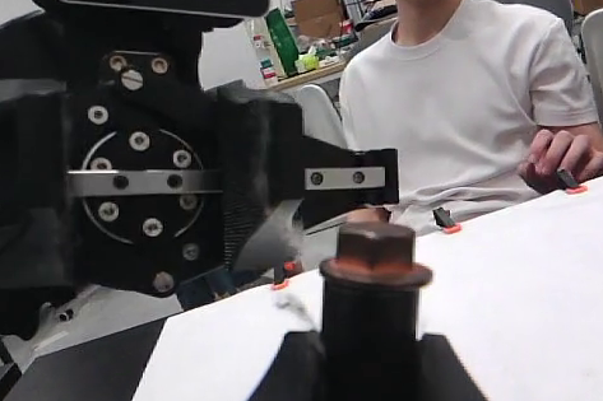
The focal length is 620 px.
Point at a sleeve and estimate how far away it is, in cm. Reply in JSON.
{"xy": [560, 84], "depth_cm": 87.5}
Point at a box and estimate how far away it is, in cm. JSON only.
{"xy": [319, 12], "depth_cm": 358.8}
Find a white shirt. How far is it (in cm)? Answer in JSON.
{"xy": [460, 101], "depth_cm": 90.6}
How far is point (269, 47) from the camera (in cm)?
281.3
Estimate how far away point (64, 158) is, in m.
0.17
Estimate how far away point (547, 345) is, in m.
0.43
